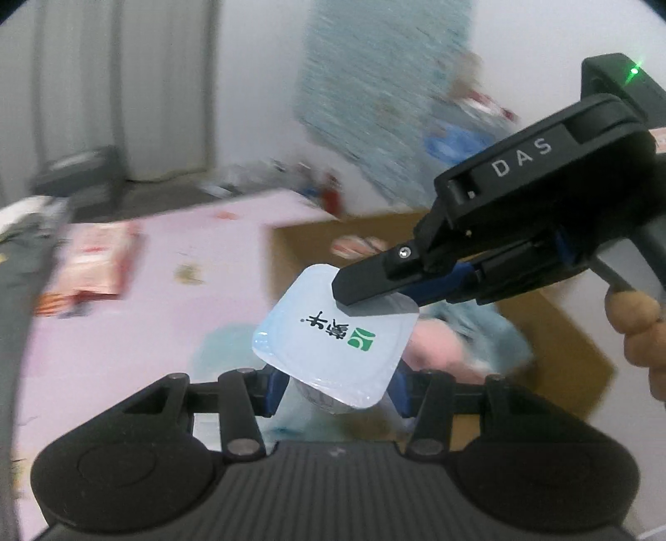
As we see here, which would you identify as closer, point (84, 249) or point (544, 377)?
point (544, 377)

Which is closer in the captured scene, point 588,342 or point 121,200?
point 588,342

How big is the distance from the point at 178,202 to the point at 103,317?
1.61 metres

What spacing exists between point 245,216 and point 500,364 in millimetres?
552

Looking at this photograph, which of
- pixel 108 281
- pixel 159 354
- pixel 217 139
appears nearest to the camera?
pixel 159 354

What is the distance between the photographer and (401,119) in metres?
1.15

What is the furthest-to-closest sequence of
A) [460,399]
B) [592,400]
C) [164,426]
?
1. [592,400]
2. [460,399]
3. [164,426]

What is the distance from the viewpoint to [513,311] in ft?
1.12

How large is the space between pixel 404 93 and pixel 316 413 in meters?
1.27

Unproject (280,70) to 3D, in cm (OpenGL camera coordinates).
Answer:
(-37.1, 138.4, -166.2)

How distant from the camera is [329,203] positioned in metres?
1.70

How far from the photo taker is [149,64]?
1400 mm

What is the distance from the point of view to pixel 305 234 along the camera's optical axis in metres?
0.41

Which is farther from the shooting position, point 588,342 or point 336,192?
point 336,192

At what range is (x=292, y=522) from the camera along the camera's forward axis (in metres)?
0.04

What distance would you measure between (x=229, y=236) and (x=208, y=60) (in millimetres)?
1861

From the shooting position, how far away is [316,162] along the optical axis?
1896 mm

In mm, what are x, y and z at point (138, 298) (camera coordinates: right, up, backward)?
(-301, -24, -402)

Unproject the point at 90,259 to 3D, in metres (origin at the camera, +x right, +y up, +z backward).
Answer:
(-0.391, 0.038, -0.378)

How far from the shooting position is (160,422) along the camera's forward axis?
62 mm

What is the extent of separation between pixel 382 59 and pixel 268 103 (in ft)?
3.19

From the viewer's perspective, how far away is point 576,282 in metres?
0.63

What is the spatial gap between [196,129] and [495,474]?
236.9 centimetres
